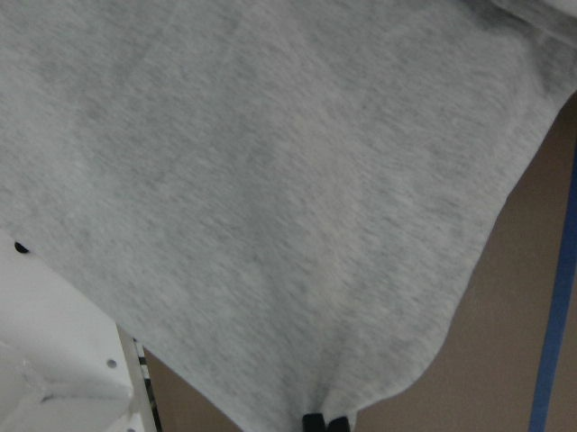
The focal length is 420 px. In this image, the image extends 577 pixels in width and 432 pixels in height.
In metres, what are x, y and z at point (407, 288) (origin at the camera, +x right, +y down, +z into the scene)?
(0.050, 0.031, 0.177)

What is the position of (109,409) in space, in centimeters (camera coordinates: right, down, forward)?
(-11.5, 12.4, 26.5)

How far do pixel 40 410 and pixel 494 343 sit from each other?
0.938 feet

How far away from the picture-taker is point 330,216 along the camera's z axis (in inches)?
7.20

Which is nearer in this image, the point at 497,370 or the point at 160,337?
the point at 160,337

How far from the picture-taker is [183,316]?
17.7 centimetres

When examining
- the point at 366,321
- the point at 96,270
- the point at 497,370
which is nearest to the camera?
the point at 366,321

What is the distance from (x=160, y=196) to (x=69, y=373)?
0.169 meters

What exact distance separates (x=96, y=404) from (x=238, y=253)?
17.1 centimetres

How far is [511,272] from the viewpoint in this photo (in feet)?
0.766

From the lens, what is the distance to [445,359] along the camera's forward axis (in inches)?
10.08

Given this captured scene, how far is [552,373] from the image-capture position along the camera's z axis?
252 millimetres

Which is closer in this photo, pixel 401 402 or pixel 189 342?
pixel 189 342

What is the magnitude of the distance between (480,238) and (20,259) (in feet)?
0.857

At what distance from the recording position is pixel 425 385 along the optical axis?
26.3cm

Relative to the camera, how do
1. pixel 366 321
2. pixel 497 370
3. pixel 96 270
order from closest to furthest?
pixel 366 321, pixel 96 270, pixel 497 370

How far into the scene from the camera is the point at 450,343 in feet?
0.826

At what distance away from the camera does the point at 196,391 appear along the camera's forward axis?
0.281m

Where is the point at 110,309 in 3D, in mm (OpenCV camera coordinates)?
(-80, 42, 185)

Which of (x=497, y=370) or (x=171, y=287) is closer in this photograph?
(x=171, y=287)

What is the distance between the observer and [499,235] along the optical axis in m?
0.227

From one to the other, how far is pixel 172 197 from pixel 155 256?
0.091ft

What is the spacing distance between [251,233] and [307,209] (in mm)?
27
